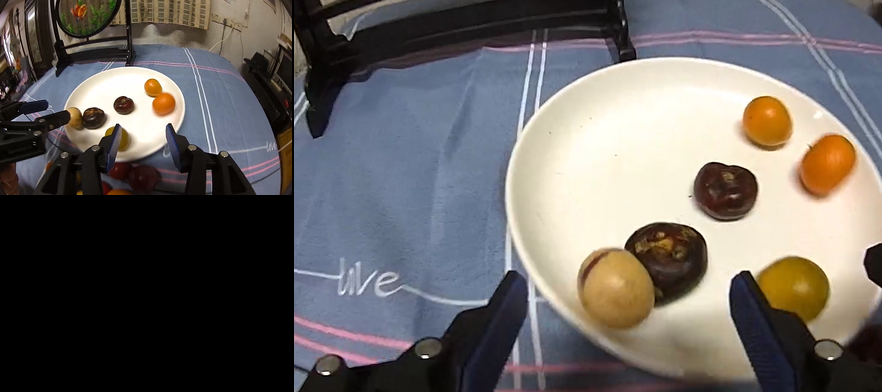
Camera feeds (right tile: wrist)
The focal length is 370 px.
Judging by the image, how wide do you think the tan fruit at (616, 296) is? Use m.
0.033 m
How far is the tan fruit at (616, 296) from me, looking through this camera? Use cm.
15.4 cm
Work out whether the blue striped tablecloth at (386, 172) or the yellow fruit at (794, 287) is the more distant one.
the blue striped tablecloth
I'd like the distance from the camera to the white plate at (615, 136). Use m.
0.273 m
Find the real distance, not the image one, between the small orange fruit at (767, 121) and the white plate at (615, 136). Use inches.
4.4 in
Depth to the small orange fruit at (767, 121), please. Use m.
0.255 m
